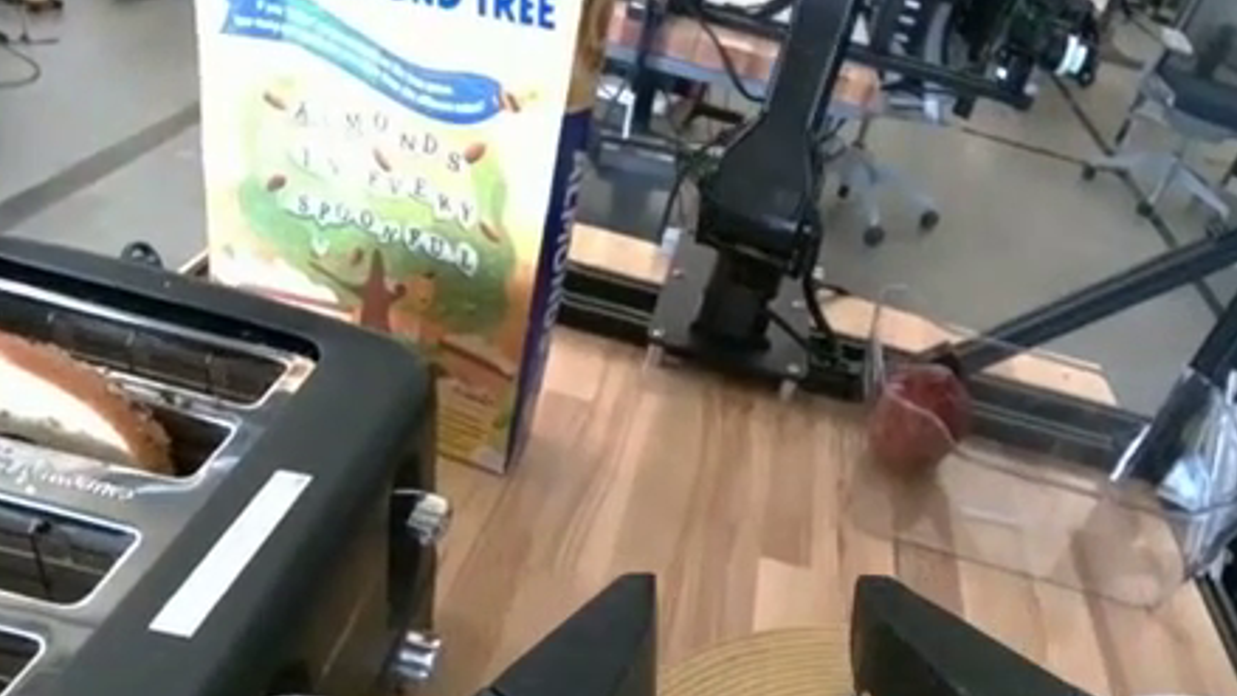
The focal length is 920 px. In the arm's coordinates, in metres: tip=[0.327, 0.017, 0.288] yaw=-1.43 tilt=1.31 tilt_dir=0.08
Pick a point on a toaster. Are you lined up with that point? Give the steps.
Toaster: pixel (60, 508)
Where the gripper would land, going straight down: below the picture
Offset right in the picture ~ -0.182 m
Offset up in the picture ~ 0.143 m
Picture right, in the arm's axes = (cos(yaw), sin(yaw)) = (cos(-1.43), sin(-1.43)) = (0.140, -0.990)
Picture up, in the arm's axes = (-sin(yaw), cos(yaw)) = (0.990, 0.140)
Move = offset right * picture right + offset up * picture up = -0.182 * (0.140, -0.990) + 0.143 * (0.990, 0.140) = (0.116, 0.200) m
Target = tip + move = (0.327, 0.017) + (0.116, 0.200) = (0.443, 0.217) m
Distance to move = sqrt(0.116**2 + 0.200**2) = 0.231 m
Lined up (within 0.02 m)? 0.231 >= 0.02, so no
